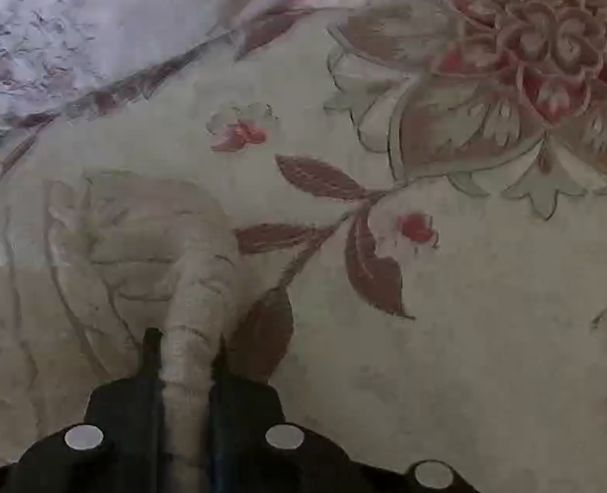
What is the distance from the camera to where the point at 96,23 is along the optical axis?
160 mm

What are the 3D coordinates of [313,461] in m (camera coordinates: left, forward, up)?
(-0.003, 0.078, -0.037)

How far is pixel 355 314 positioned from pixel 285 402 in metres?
0.03

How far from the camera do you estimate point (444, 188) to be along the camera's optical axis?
15.1 cm

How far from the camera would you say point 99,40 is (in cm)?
16.8

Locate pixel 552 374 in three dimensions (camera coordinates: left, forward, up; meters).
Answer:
(-0.071, 0.117, -0.035)

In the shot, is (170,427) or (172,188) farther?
(172,188)

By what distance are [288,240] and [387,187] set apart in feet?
0.12

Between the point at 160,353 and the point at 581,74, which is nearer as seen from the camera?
the point at 160,353

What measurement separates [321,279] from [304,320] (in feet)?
0.04

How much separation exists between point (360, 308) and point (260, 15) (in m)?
0.14

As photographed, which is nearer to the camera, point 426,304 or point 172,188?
point 426,304

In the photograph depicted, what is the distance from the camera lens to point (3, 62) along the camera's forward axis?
15.5 centimetres

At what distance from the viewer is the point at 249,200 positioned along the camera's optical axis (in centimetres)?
16.1

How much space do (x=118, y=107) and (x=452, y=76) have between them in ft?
0.48

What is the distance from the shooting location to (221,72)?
0.641ft

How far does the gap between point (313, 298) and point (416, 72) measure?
0.10 metres

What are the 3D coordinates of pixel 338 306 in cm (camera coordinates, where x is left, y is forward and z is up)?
(-1.0, 13.8, -1.7)

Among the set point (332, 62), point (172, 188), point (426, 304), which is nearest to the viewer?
point (426, 304)

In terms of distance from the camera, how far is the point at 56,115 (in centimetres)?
20.3

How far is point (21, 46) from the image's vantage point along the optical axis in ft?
0.50

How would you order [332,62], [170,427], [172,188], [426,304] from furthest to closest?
[332,62] > [172,188] > [426,304] > [170,427]

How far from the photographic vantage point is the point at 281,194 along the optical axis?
0.525 ft
